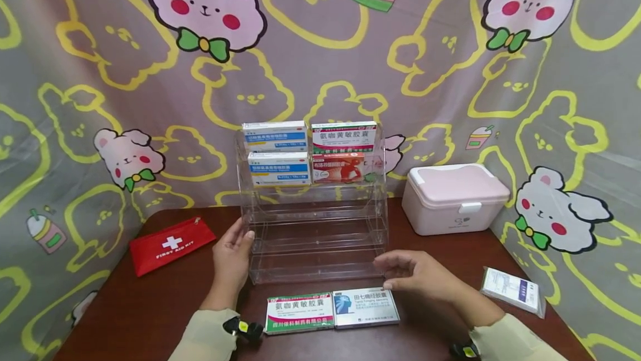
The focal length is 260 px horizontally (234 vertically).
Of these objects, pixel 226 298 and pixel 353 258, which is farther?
pixel 353 258

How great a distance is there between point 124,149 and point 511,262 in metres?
1.036

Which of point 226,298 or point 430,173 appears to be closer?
point 226,298

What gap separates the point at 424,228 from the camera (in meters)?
0.700

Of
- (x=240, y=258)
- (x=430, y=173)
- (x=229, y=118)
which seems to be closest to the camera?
(x=240, y=258)

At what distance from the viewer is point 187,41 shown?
50.1 cm

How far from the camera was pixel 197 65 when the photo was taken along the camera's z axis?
53.2 cm

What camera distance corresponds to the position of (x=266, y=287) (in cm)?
59.3

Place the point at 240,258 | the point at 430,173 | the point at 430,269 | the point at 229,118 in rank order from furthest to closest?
the point at 430,173 → the point at 229,118 → the point at 240,258 → the point at 430,269

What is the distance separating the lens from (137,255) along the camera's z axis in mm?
675

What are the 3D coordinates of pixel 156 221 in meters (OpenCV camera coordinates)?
(-0.530, 0.148, 0.843)

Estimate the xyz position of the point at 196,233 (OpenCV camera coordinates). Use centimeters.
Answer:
(-34.8, 16.6, 73.2)

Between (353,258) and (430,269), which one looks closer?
(430,269)

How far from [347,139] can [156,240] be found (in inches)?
23.31

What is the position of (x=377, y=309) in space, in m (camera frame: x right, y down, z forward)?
(0.117, 0.293, 0.525)

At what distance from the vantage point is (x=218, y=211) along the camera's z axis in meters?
0.880

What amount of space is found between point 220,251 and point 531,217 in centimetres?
64.7

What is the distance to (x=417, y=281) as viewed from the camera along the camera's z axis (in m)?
0.445

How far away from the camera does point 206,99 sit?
0.578 meters

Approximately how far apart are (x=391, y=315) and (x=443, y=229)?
0.297 meters

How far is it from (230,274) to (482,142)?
0.741m

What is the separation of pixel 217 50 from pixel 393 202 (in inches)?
26.02

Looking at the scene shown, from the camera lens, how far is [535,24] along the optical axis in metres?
0.545
